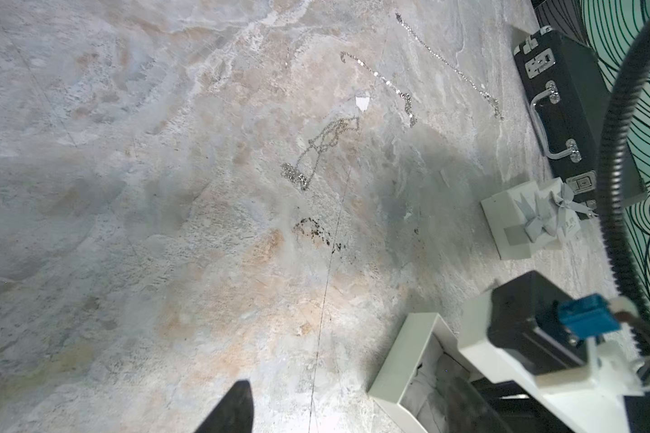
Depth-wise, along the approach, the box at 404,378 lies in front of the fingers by 85 millimetres.
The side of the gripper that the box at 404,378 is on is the right.
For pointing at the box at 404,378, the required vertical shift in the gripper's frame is down.
